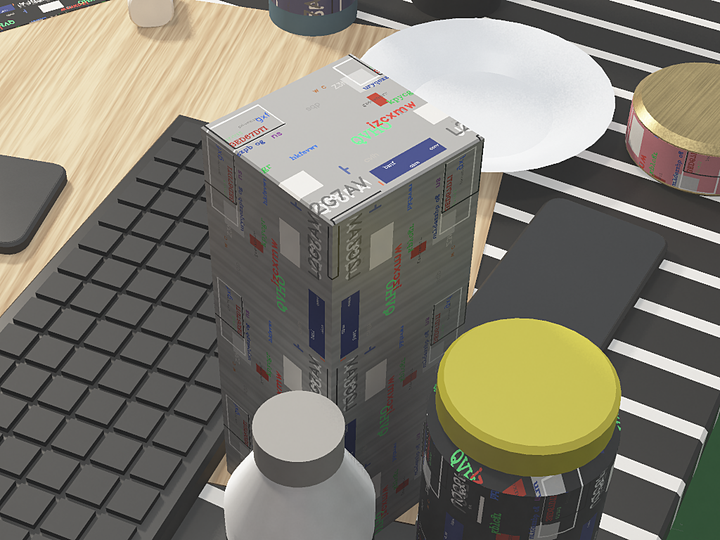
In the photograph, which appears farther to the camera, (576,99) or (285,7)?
(285,7)

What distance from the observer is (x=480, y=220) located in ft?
2.267

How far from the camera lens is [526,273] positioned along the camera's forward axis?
2.131ft

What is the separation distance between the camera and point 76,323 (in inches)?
23.85

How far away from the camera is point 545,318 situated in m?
0.627

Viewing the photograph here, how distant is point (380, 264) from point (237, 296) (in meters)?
0.068

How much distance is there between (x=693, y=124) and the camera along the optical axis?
2.297 feet

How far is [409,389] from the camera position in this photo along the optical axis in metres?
0.495

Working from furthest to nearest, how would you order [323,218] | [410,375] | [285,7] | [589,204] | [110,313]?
[285,7] > [589,204] > [110,313] > [410,375] > [323,218]

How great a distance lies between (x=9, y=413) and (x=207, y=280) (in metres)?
0.116

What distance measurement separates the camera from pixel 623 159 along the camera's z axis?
733 mm

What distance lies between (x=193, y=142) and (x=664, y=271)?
25.8cm

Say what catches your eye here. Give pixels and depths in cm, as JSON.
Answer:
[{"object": "box", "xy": [341, 260], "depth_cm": 41.7}]

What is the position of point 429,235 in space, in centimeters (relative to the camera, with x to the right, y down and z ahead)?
(2.4, -1.2, 44.7)

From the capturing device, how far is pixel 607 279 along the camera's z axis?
0.648 m

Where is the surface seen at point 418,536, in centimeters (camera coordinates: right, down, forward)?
(2.2, 10.0, 48.9)

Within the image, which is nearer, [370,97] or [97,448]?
[370,97]

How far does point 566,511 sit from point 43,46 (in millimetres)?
501
